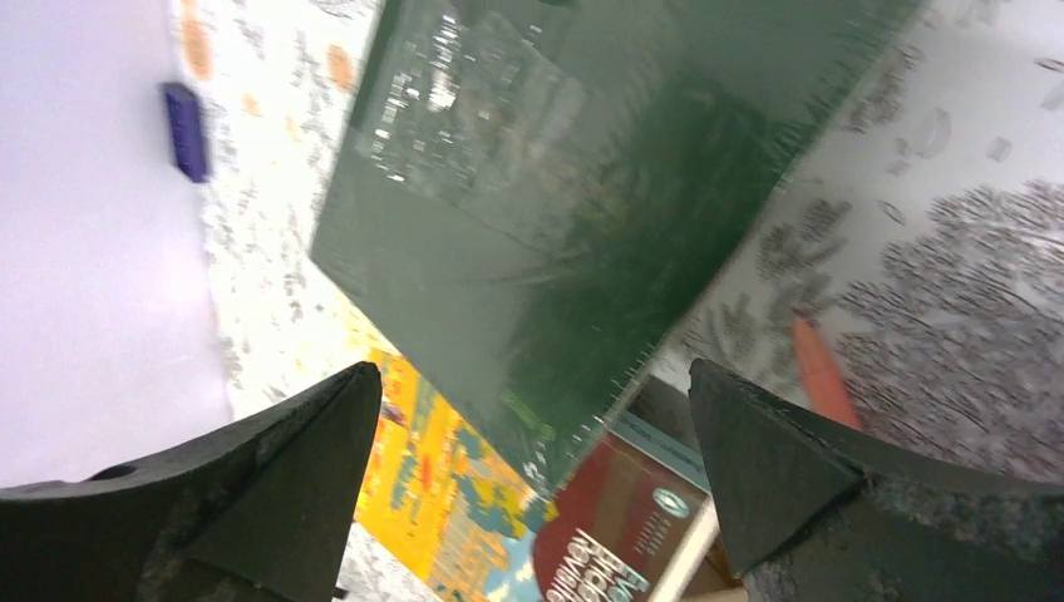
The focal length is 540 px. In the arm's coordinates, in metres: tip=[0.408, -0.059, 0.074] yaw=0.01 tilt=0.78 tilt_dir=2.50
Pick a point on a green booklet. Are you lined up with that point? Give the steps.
Green booklet: at (581, 132)
Spot straight below the gripper: (591, 335)
Offset right in the image ~ -0.011 m
Offset up in the image ~ 0.060 m
Image right, in the arm's axes = (cos(yaw), sin(yaw)) = (cos(0.01), sin(0.01)) = (1.000, 0.010)
Image up, in the arm's axes = (-sin(yaw), cos(yaw)) = (-0.010, 1.000)
Move = offset right * image right + offset up * image up = -0.011 * (1.000, 0.010) + 0.060 * (-0.010, 1.000) = (-0.012, 0.060) m
New position = tip + move = (0.408, -0.059) + (-0.012, 0.060) = (0.396, 0.001) m
Distance to move = sqrt((-0.012)**2 + 0.060**2) = 0.061 m
Lined up (within 0.02 m)? 0.061 >= 0.02, so no
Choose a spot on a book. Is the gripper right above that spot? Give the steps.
Book: at (493, 542)
Spot straight below the gripper: (591, 335)
Offset right in the image ~ -0.040 m
Offset up in the image ~ -0.108 m
Image right, in the arm's axes = (cos(yaw), sin(yaw)) = (cos(0.01), sin(0.01)) = (1.000, 0.010)
Image up, in the arm's axes = (-sin(yaw), cos(yaw)) = (-0.010, 1.000)
Move = offset right * image right + offset up * image up = -0.040 * (1.000, 0.010) + (-0.108) * (-0.010, 1.000) = (-0.039, -0.108) m
New position = tip + move = (0.408, -0.059) + (-0.039, -0.108) = (0.369, -0.167) m
Distance to move = sqrt((-0.039)**2 + (-0.108)**2) = 0.115 m
Lined up (within 0.02 m)? 0.115 >= 0.02, so no
